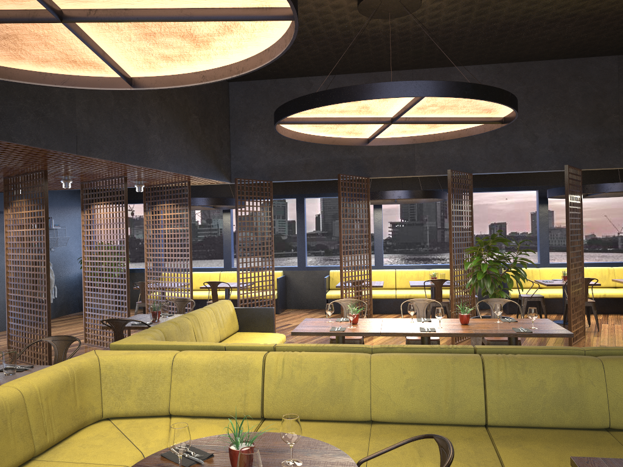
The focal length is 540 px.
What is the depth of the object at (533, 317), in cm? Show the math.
Edges: (532, 307), (532, 329)
Real size: about 22.0 cm
Size in pixels = 329 - 307 = 22 px
Depth = focal length * real size / size in pixels = 540 * 22.0 / 22 = 540.0 cm
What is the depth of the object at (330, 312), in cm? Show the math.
Edges: (329, 303), (329, 322)
Real size: about 22.0 cm
Size in pixels = 322 - 303 = 19 px
Depth = focal length * real size / size in pixels = 540 * 22.0 / 19 = 625.3 cm
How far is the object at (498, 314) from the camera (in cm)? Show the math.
Edges: (497, 302), (498, 323)
Real size: about 22.6 cm
Size in pixels = sqrt((498 - 497)^2 + (323 - 302)^2) = 21 px
Depth = focal length * real size / size in pixels = 540 * 22.6 / 21 = 581.1 cm
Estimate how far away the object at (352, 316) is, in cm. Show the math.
Edges: (350, 305), (351, 325)
Real size: about 20.5 cm
Size in pixels = sqrt((351 - 350)^2 + (325 - 305)^2) = 20 px
Depth = focal length * real size / size in pixels = 540 * 20.5 / 20 = 553.5 cm
